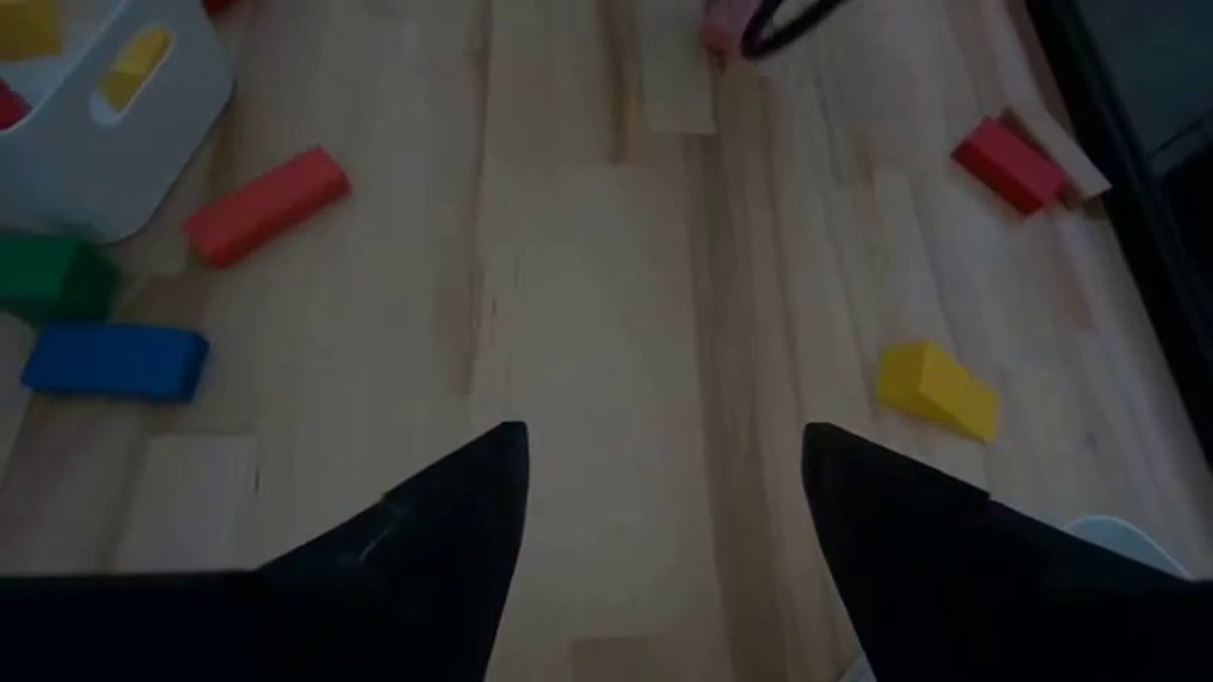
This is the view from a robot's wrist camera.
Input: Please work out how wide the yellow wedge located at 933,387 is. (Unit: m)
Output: 0.034 meters
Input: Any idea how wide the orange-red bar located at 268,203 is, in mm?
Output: 28 millimeters
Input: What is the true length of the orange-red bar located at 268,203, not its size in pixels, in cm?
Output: 7.8 centimeters
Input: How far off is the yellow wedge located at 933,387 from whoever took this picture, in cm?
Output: 29.7 centimeters
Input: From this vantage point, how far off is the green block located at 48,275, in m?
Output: 0.253 meters
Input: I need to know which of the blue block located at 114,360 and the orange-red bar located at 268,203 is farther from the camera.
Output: The orange-red bar
